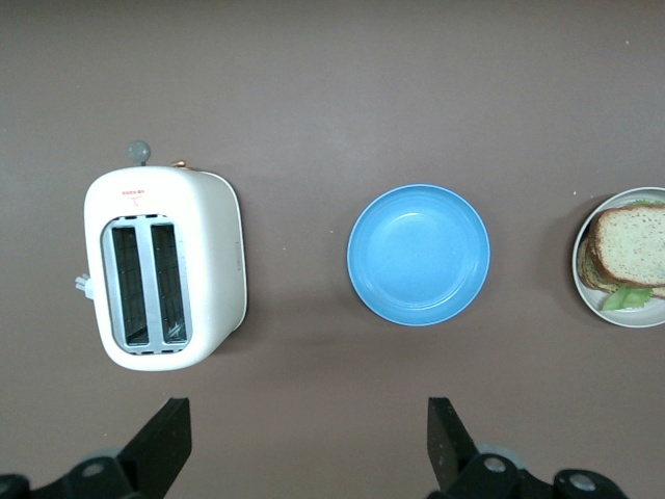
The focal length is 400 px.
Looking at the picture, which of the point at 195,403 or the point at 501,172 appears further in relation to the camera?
the point at 195,403

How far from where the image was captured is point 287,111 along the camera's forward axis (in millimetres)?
563

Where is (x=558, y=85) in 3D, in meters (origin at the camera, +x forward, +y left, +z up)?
(0.557, -0.311, 0.235)

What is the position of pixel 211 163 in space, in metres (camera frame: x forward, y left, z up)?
(0.572, 0.177, 0.129)

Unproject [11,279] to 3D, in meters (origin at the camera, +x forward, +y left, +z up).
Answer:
(0.591, 0.480, -0.037)

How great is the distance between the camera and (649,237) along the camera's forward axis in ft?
1.733

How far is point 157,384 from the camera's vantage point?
0.610m

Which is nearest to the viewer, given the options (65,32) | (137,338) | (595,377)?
(137,338)

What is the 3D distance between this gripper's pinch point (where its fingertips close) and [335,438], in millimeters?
504

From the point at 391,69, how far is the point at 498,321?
395mm

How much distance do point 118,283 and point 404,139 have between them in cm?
40.6

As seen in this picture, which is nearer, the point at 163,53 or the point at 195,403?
the point at 163,53

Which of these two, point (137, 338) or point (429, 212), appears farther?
point (429, 212)

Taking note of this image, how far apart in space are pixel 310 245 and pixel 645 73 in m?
0.526

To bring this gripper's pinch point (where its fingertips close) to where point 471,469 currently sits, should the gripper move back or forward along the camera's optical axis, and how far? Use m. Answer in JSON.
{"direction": "back", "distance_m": 0.061}

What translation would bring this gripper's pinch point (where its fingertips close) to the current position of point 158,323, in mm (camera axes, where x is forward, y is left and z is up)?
(274, 184, -14)

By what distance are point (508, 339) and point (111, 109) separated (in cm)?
66.4

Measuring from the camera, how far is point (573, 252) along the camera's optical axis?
1.918ft

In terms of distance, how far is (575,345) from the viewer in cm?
60.0

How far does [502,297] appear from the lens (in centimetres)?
59.2

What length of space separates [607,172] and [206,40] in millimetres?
596

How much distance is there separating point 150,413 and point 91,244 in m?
0.323

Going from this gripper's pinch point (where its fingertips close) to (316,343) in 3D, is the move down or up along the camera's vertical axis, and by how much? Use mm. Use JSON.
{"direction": "down", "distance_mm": 71}

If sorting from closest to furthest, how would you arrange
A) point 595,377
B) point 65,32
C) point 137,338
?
point 137,338 < point 65,32 < point 595,377

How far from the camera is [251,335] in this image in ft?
1.970

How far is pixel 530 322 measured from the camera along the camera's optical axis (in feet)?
1.956

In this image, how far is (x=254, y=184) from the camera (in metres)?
0.575
